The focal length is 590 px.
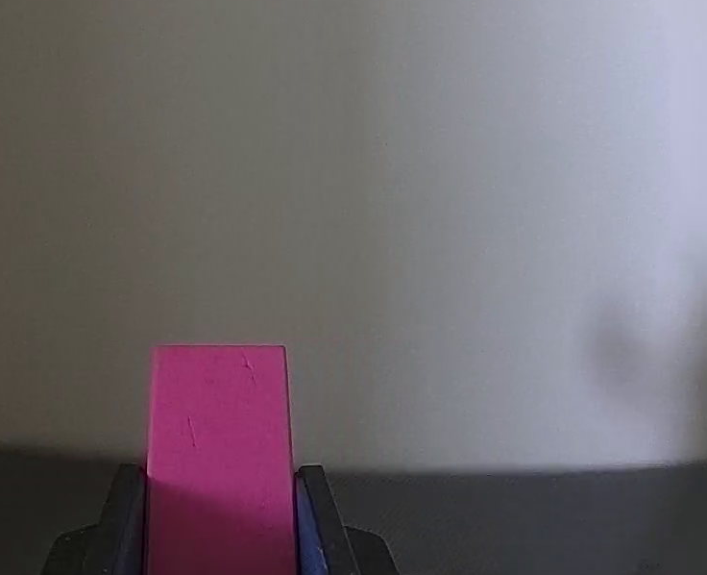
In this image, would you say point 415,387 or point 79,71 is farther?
point 415,387

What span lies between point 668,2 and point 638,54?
61mm

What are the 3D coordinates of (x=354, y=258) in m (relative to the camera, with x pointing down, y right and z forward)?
(-0.026, 0.002, 0.536)

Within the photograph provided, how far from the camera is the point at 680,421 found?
0.55 m

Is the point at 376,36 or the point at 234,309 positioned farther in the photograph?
the point at 234,309

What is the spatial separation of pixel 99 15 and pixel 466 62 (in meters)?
0.33

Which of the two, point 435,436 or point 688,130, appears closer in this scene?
point 688,130

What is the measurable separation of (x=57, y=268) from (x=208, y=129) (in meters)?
0.22

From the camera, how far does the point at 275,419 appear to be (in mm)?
124

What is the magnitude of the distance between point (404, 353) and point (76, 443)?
1.295ft

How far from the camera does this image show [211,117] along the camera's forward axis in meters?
0.50

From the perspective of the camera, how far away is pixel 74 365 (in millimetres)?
591

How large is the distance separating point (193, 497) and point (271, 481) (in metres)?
0.02

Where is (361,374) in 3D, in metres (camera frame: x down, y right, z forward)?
(0.084, 0.009, 0.572)

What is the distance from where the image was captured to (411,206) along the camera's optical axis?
517mm

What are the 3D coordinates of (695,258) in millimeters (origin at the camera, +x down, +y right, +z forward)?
(-33, 331, 498)

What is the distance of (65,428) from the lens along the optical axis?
2.040 feet

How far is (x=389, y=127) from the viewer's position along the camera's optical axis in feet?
1.63

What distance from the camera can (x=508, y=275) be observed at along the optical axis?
527mm

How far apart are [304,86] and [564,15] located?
0.24 metres

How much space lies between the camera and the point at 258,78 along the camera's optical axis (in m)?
0.49
